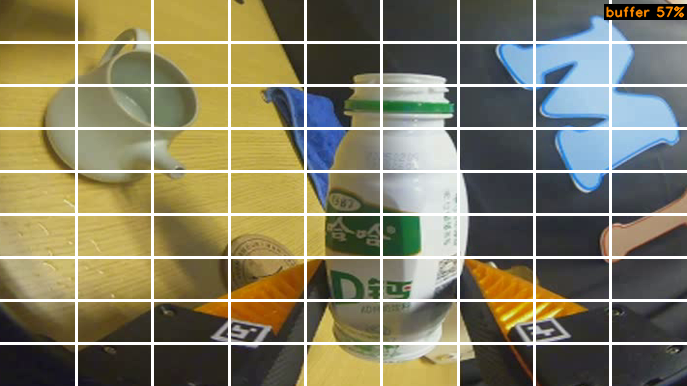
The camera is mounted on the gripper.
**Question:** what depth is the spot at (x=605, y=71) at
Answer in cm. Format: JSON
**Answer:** {"estimate_cm": 37.0}

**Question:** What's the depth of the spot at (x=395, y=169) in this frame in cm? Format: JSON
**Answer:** {"estimate_cm": 10.0}

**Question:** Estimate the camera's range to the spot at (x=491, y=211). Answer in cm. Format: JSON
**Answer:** {"estimate_cm": 47.3}

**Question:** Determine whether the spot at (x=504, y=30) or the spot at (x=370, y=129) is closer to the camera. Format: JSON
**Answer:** {"estimate": "spot at (x=370, y=129)"}

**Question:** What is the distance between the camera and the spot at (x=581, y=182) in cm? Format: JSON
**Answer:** {"estimate_cm": 41.3}

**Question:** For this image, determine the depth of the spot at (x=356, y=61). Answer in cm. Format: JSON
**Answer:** {"estimate_cm": 53.9}

